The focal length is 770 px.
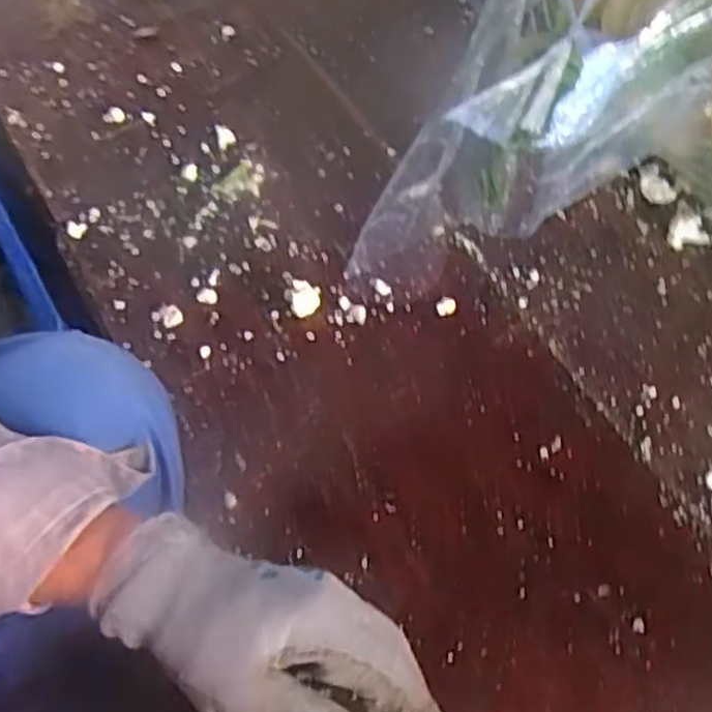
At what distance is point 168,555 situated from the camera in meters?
0.370

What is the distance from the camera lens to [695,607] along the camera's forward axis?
0.421 metres

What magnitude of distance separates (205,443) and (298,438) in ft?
0.220

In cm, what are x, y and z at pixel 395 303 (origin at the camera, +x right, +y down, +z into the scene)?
(3.5, -3.9, 59.4)

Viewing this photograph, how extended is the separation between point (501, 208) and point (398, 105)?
16.7cm

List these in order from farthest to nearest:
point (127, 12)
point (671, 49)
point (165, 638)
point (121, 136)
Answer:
point (127, 12)
point (121, 136)
point (671, 49)
point (165, 638)

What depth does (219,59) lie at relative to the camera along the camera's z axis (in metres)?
0.808

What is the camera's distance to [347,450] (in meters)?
0.528

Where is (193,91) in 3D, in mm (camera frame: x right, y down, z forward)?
(-148, -253, 784)

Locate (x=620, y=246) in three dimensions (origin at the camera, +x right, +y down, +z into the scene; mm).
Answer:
(210, -85, 582)

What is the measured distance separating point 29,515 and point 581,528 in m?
0.302

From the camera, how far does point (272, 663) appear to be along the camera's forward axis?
0.347m

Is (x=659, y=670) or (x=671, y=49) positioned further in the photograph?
(x=671, y=49)

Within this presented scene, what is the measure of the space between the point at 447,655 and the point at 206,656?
6.00 inches

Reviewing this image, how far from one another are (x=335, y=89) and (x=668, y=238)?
354 mm

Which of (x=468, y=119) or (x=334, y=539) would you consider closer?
(x=334, y=539)

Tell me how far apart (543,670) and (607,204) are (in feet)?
1.207

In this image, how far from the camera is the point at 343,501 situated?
51.0cm

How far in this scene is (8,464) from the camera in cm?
39.1

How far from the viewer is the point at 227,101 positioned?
772 mm

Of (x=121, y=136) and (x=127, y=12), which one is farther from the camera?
(x=127, y=12)

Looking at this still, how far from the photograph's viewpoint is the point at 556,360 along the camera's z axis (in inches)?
21.22

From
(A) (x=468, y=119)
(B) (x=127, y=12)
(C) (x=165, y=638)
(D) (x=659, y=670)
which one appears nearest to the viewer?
(C) (x=165, y=638)
